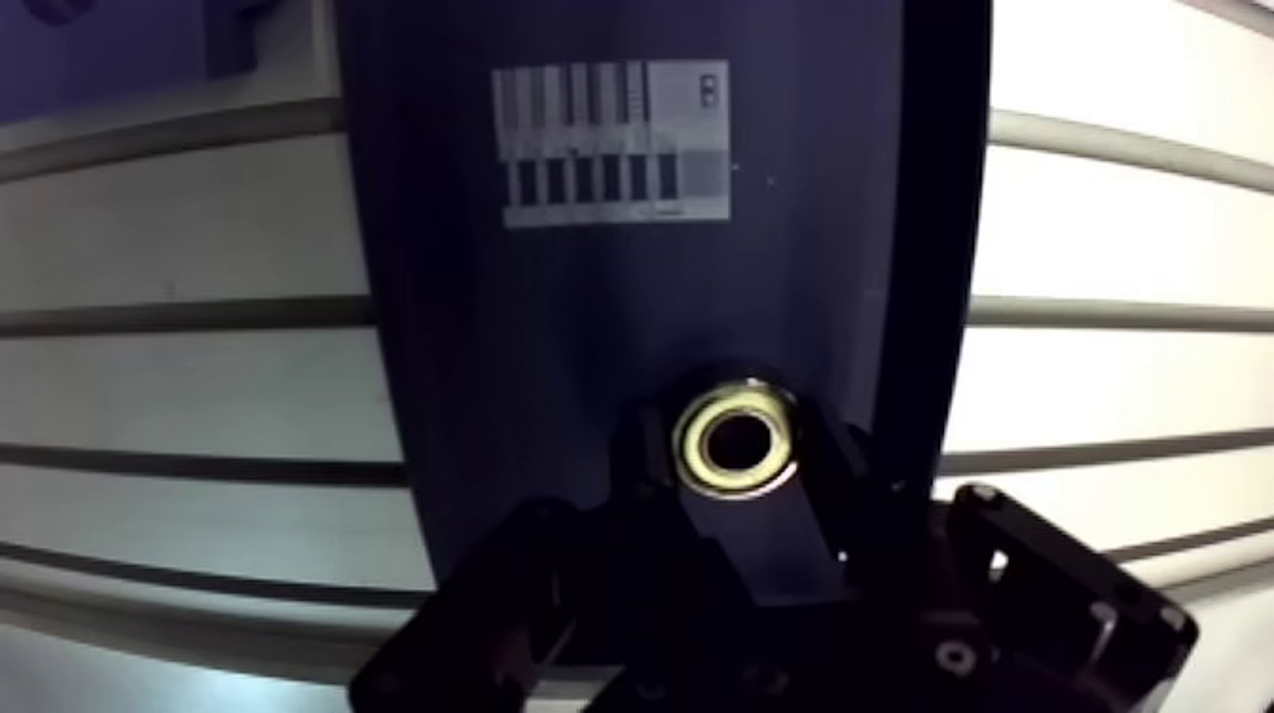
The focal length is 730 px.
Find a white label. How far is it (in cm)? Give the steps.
Position in the image: (609, 141)
Opposite edges: (497, 147), (729, 138)
Size in pixels = √((729 - 497)² + (147 - 138)²) = 232 px
Actual size ≈ 5.0 cm
Depth = focal length · actual size / size in pixels = 730 · 5.0 / 232 = 15.7 cm
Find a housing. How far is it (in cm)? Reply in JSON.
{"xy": [131, 38], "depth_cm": 11.8}
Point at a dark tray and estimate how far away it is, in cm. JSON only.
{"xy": [567, 323], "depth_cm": 17.0}
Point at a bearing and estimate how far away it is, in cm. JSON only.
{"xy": [740, 437], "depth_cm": 18.1}
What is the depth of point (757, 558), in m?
0.209
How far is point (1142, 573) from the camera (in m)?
0.231
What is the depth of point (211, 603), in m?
0.225
